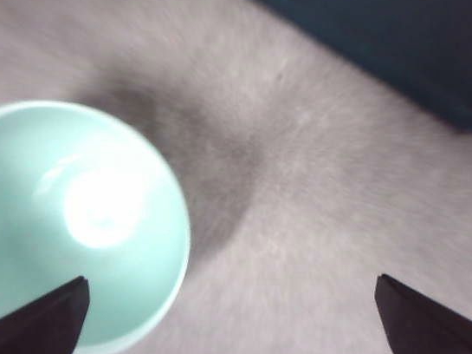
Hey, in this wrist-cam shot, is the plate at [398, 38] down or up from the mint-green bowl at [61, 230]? Up
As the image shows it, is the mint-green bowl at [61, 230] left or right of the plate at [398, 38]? Left
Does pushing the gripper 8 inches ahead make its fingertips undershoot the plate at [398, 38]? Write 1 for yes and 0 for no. 0
